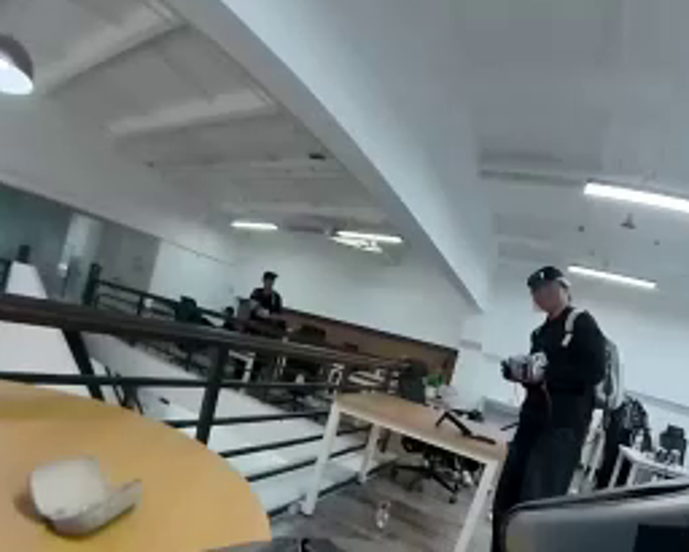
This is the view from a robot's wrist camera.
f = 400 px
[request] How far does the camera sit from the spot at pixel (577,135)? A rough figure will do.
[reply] 383 cm
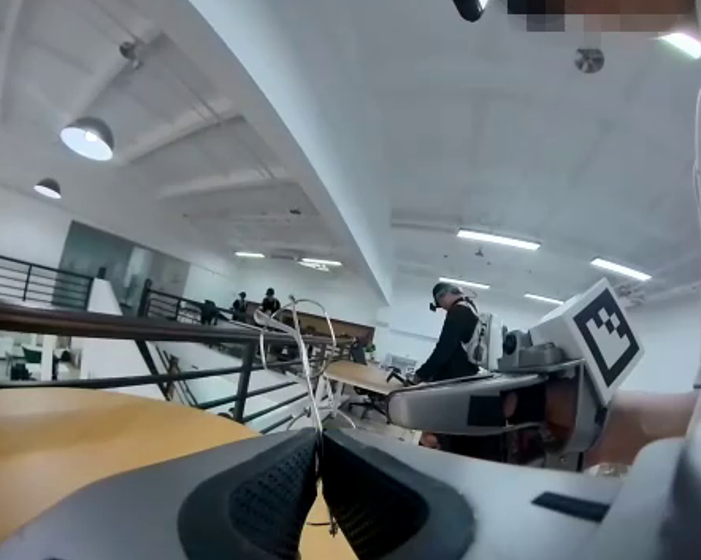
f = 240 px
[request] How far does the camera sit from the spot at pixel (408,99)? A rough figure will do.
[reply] 240 cm
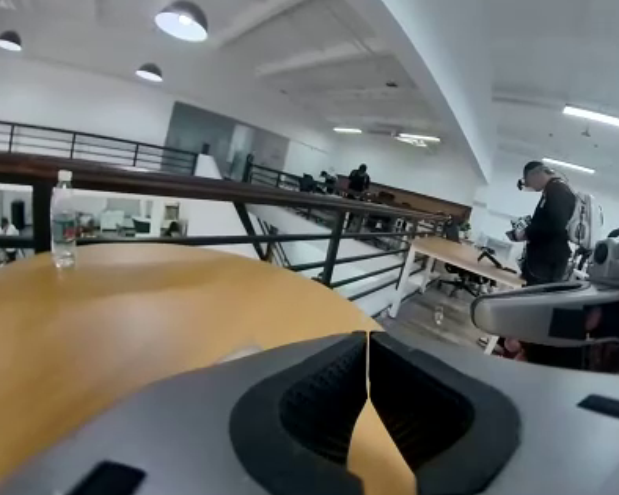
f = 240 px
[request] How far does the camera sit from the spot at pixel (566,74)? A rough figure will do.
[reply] 154 cm
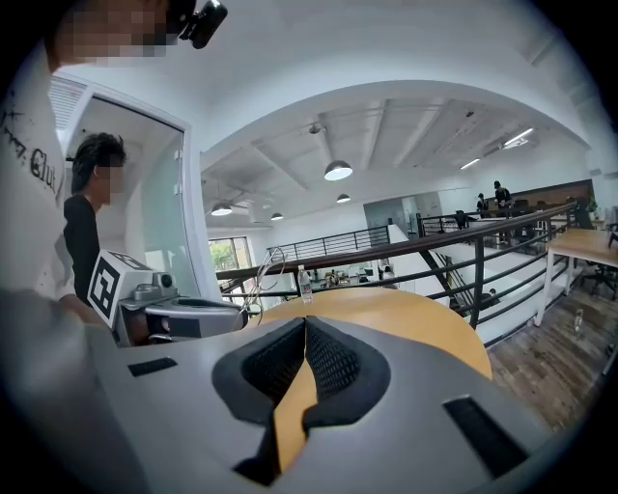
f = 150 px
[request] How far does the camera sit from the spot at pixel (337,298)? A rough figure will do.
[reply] 81 cm
